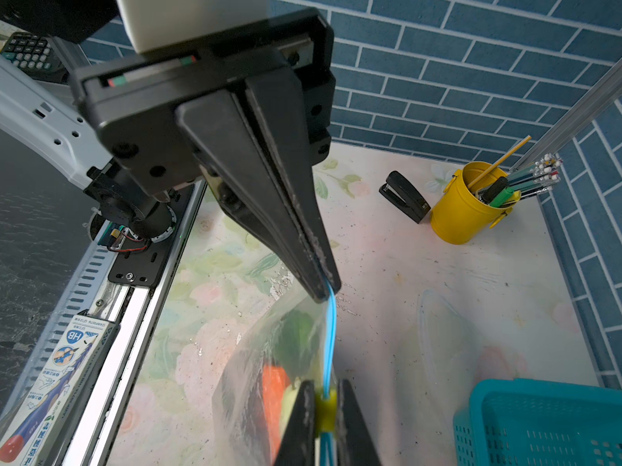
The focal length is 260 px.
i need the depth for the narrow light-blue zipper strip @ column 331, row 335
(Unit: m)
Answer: Roughly 0.088 m.
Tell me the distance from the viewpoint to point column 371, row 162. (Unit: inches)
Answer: Roughly 22.9 in.
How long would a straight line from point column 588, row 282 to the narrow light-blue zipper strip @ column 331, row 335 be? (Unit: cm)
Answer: Roughly 64.7 cm.
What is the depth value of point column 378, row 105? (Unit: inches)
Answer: Roughly 22.6 in.
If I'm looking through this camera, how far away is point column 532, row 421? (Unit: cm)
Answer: Roughly 36.5 cm.
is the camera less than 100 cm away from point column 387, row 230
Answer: Yep.
